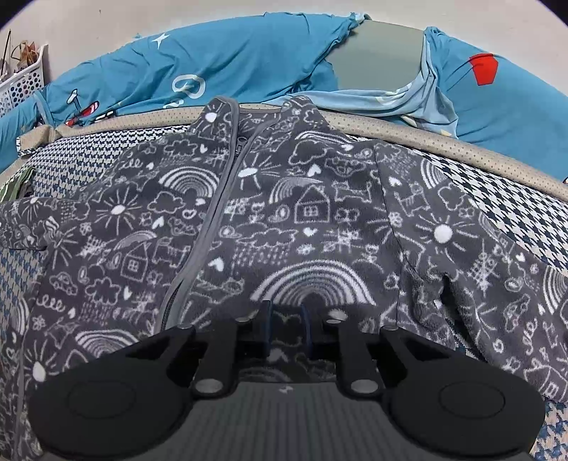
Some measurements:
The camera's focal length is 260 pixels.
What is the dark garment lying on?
Upholstered seat with a black-and-white pattern
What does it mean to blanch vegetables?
Boil briefly, then cool in ice water
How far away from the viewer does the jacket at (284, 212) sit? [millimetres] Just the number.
231
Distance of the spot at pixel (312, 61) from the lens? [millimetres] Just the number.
303
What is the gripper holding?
Nothing, it looks empty
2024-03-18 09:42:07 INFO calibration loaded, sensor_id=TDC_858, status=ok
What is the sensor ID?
TDC_858
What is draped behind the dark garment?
Blue printed cloth
